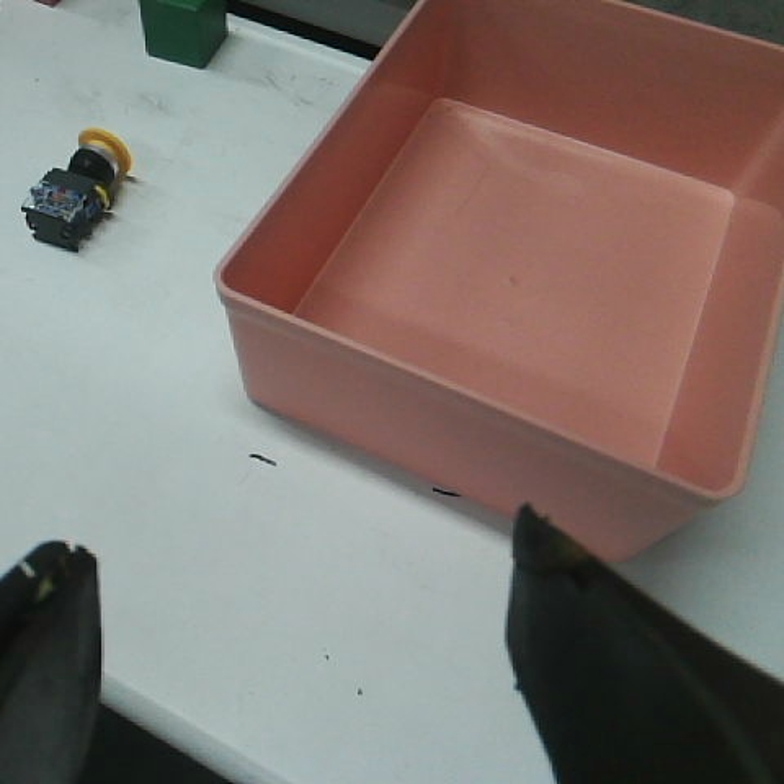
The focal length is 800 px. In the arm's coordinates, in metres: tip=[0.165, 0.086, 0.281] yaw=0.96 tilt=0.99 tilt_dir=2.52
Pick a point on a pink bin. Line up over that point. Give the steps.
Pink bin: pixel (510, 281)
Where the gripper would land: below the picture
Error right in the picture ≈ 0.139 m
Error up in the picture ≈ 0.295 m
Picture right, in the arm's axes = (cos(yaw), sin(yaw)) = (cos(0.96), sin(0.96)) = (0.574, 0.819)
Picture up, in the arm's axes = (-sin(yaw), cos(yaw)) = (-0.819, 0.574)
Move = error right × picture right + error up × picture up = 0.139 × (0.574, 0.819) + 0.295 × (-0.819, 0.574) = (-0.162, 0.283) m
Goal = tip + move = (0.165, 0.086) + (-0.162, 0.283) = (0.003, 0.369) m
Distance to move = √((-0.162)² + 0.283²) = 0.326 m
Already lined up (within 0.02 m)? 0.326 ≥ 0.02, so no
